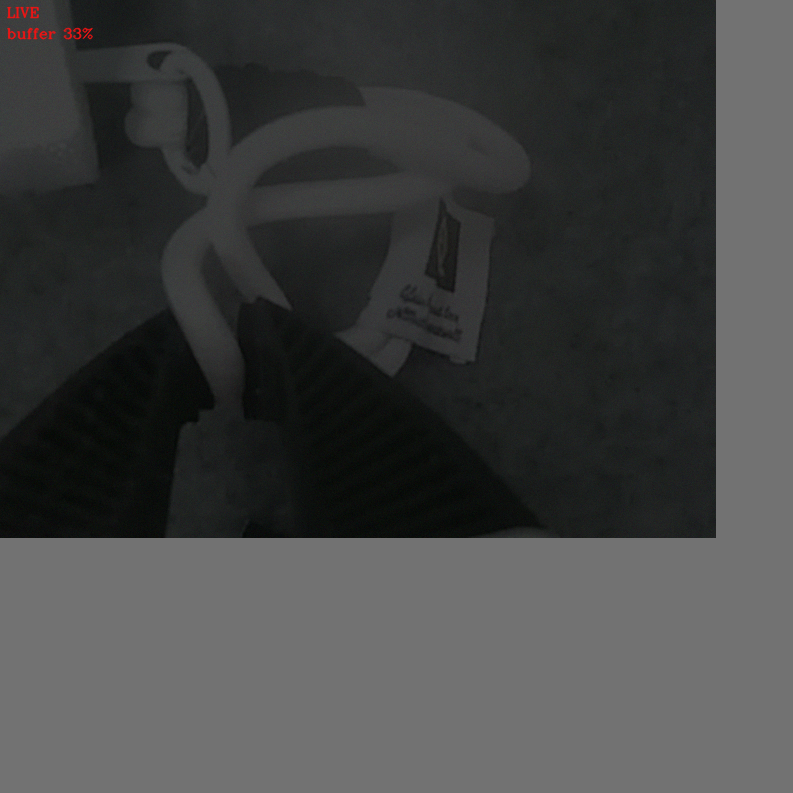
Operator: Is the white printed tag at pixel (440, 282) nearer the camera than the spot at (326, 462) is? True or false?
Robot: false
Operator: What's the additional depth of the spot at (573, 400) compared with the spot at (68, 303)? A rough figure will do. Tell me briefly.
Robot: Just about 0.02 m.
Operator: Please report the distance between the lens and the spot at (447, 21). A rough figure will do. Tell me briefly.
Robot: I'd say 0.14 m.
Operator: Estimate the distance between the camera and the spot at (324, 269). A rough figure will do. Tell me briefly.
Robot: That's 0.14 m.
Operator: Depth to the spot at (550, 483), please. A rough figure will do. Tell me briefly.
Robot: Somewhere near 0.15 m.
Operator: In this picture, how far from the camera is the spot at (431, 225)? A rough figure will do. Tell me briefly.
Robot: It's 0.14 m away.
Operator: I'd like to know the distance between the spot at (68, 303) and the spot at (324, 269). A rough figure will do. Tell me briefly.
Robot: roughly 0.04 m
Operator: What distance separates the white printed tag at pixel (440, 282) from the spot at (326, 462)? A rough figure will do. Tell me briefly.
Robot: Estimated: 0.05 m.
